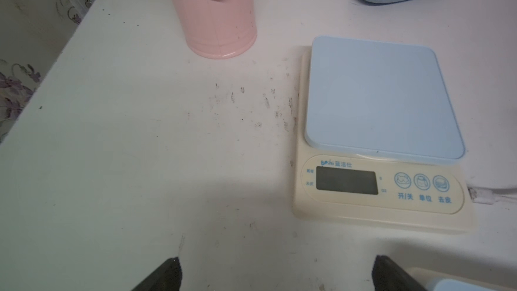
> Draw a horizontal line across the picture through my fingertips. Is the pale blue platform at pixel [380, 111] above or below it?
Above
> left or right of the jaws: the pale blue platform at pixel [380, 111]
Right
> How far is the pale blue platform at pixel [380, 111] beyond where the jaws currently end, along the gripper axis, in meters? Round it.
0.10 meters
